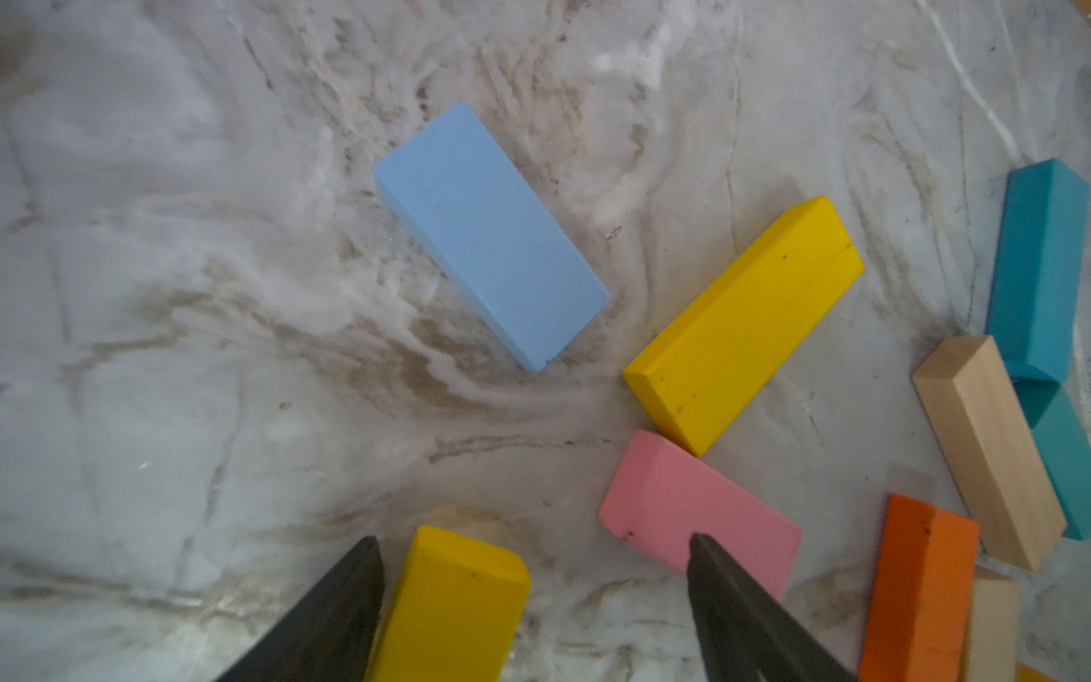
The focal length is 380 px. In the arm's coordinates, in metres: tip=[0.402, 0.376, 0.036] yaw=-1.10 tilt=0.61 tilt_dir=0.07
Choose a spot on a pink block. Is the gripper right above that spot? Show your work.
Pink block: at (668, 500)
Spot straight below the gripper: (527, 534)
Gap right in the picture ≈ 0.036 m
Gap up in the picture ≈ 0.011 m
Picture right, in the arm's axes = (cos(yaw), sin(yaw)) = (cos(-1.10), sin(-1.10)) = (0.454, -0.891)
Picture up, in the arm's axes = (-sin(yaw), cos(yaw)) = (0.891, 0.454)
Move = gap right × picture right + gap up × picture up = 0.036 × (0.454, -0.891) + 0.011 × (0.891, 0.454) = (0.026, -0.027) m
New position = tip + move = (0.402, 0.376) + (0.026, -0.027) = (0.428, 0.349) m
Length of the move = √(0.026² + (-0.027)²) = 0.037 m
Lined up (within 0.02 m)? 0.037 ≥ 0.02, so no
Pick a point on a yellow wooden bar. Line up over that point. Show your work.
Yellow wooden bar: at (445, 635)
Spot straight below the gripper: (527, 534)
Gap right in the picture ≈ -0.023 m
Gap up in the picture ≈ -0.014 m
Picture right, in the arm's axes = (cos(yaw), sin(yaw)) = (cos(-1.10), sin(-1.10)) = (0.454, -0.891)
Picture up, in the arm's axes = (-sin(yaw), cos(yaw)) = (0.891, 0.454)
Move = gap right × picture right + gap up × picture up = -0.023 × (0.454, -0.891) + (-0.014) × (0.891, 0.454) = (-0.023, 0.014) m
New position = tip + move = (0.402, 0.376) + (-0.023, 0.014) = (0.379, 0.390) m
Length of the move = √((-0.023)² + 0.014²) = 0.027 m
Already lined up (within 0.02 m)? 0.027 ≥ 0.02, so no
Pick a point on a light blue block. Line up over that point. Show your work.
Light blue block: at (452, 186)
Spot straight below the gripper: (527, 534)
Gap right in the picture ≈ -0.024 m
Gap up in the picture ≈ 0.084 m
Picture right, in the arm's axes = (cos(yaw), sin(yaw)) = (cos(-1.10), sin(-1.10)) = (0.454, -0.891)
Picture up, in the arm's axes = (-sin(yaw), cos(yaw)) = (0.891, 0.454)
Move = gap right × picture right + gap up × picture up = -0.024 × (0.454, -0.891) + 0.084 × (0.891, 0.454) = (0.064, 0.060) m
New position = tip + move = (0.402, 0.376) + (0.064, 0.060) = (0.466, 0.436) m
Length of the move = √(0.064² + 0.060²) = 0.088 m
Already lined up (within 0.02 m)? 0.088 ≥ 0.02, so no
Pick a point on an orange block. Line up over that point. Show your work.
Orange block: at (918, 612)
Spot straight below the gripper: (527, 534)
Gap right in the picture ≈ 0.141 m
Gap up in the picture ≈ -0.035 m
Picture right, in the arm's axes = (cos(yaw), sin(yaw)) = (cos(-1.10), sin(-1.10)) = (0.454, -0.891)
Picture up, in the arm's axes = (-sin(yaw), cos(yaw)) = (0.891, 0.454)
Move = gap right × picture right + gap up × picture up = 0.141 × (0.454, -0.891) + (-0.035) × (0.891, 0.454) = (0.033, -0.142) m
New position = tip + move = (0.402, 0.376) + (0.033, -0.142) = (0.435, 0.234) m
Length of the move = √(0.033² + (-0.142)²) = 0.146 m
Already lined up (within 0.02 m)? 0.146 ≥ 0.02, so no
